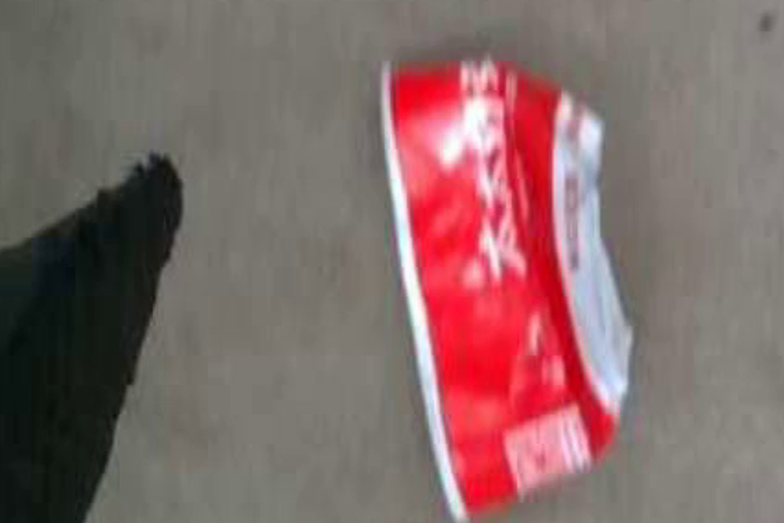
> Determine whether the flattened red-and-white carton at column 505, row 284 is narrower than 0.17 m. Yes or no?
yes
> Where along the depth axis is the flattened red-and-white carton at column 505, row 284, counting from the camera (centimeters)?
Estimated at 42.9 cm.
